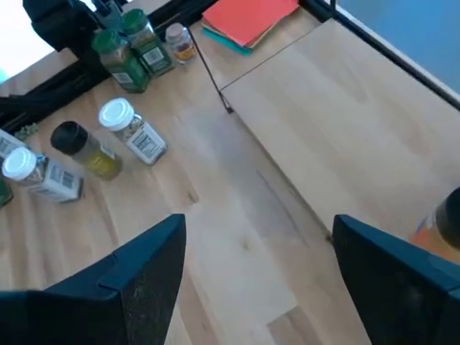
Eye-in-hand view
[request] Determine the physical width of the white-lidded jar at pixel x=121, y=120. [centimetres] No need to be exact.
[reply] Approximately 4 centimetres
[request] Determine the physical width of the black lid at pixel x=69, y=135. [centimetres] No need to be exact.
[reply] Approximately 4 centimetres
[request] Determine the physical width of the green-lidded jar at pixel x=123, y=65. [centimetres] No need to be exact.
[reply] Approximately 5 centimetres
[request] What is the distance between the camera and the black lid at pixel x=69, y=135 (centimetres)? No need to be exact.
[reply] Approximately 40 centimetres
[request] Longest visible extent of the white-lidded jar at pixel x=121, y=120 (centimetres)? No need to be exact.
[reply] Approximately 11 centimetres
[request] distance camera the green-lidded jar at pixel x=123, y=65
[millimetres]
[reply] Approximately 505 millimetres
